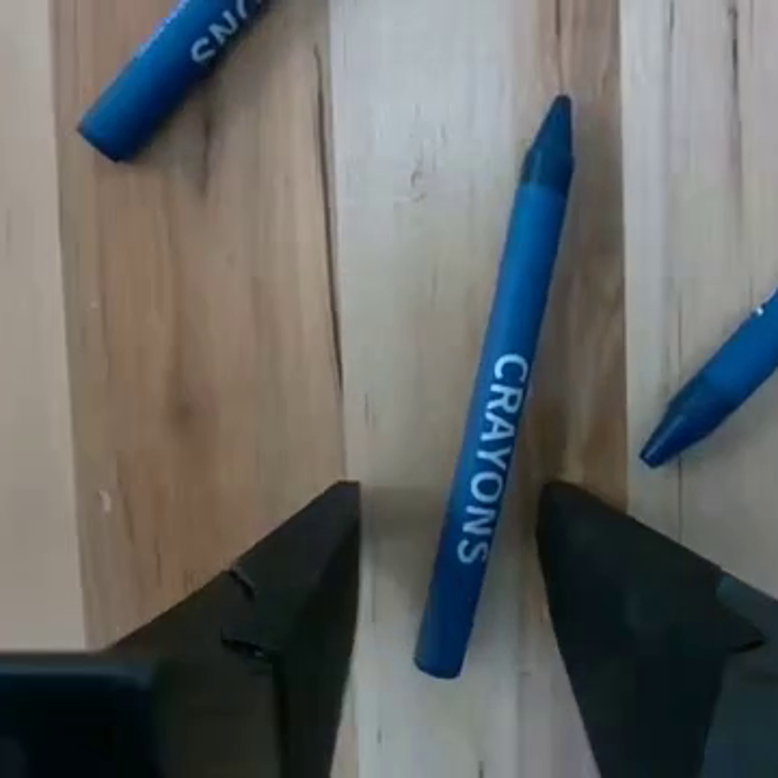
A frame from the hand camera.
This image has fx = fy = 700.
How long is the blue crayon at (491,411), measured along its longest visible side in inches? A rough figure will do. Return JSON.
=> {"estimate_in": 3}
